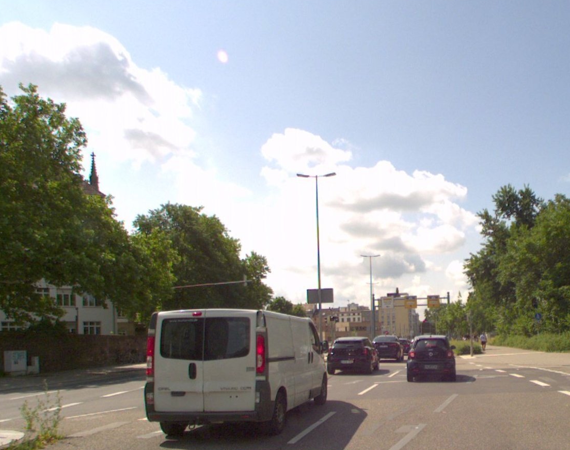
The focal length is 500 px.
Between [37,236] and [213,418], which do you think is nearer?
[213,418]

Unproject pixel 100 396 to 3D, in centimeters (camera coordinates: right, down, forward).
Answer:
(-550, 522, 1629)

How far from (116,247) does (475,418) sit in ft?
94.0

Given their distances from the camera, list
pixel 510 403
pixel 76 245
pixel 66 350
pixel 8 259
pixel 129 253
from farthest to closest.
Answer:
1. pixel 66 350
2. pixel 129 253
3. pixel 76 245
4. pixel 8 259
5. pixel 510 403

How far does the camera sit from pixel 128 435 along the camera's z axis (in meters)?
8.13

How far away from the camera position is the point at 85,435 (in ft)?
27.2

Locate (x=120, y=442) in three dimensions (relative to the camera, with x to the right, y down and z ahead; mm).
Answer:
(-2391, 3173, 7663)

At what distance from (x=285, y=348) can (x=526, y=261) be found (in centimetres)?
3454

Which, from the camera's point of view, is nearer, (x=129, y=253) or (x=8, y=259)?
(x=8, y=259)

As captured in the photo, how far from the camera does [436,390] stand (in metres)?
12.4

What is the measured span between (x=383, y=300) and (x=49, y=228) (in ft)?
155

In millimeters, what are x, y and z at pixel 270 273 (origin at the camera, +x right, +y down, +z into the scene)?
(-1612, 6521, 70309)

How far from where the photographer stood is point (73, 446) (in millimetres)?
7571

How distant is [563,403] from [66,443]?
9.02 metres

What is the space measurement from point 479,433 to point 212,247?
5965cm

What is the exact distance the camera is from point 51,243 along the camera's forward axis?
27.9 meters

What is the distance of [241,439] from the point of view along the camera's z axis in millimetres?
7282

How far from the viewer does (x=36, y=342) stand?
106 ft

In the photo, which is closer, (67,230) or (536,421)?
(536,421)

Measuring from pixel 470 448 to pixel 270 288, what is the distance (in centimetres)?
6558

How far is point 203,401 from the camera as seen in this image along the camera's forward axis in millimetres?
6889

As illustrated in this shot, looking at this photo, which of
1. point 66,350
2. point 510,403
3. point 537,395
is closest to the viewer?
point 510,403

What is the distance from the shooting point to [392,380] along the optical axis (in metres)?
16.3
